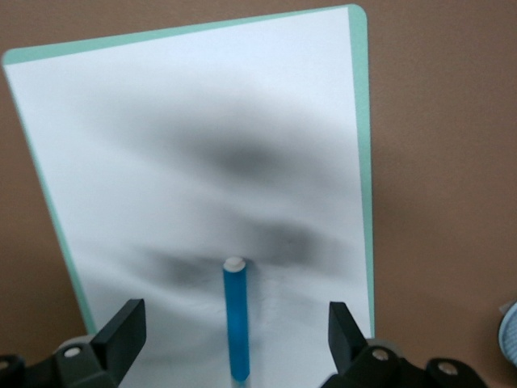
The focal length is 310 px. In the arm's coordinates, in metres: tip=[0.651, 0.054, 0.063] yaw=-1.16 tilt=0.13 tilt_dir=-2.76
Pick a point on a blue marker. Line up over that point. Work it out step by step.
Blue marker: at (234, 268)
Spot straight below the gripper: (244, 260)
Offset right in the image ≈ -0.006 m
Offset up in the image ≈ -0.004 m
Image right, in the arm's axes = (cos(yaw), sin(yaw)) = (cos(-1.16), sin(-1.16)) = (0.399, -0.917)
Image up, in the arm's axes = (-sin(yaw), cos(yaw)) = (0.917, 0.399)
Move = offset right · image right + offset up · image up = -0.006 · (0.399, -0.917) + (-0.004) · (0.917, 0.399) = (-0.006, 0.004) m
Goal = tip + move = (0.651, 0.054) + (-0.006, 0.004) = (0.645, 0.058) m
Distance to move = √((-0.006)² + 0.004²) = 0.007 m
Lined up already (within 0.02 m)? 0.007 < 0.02, so yes
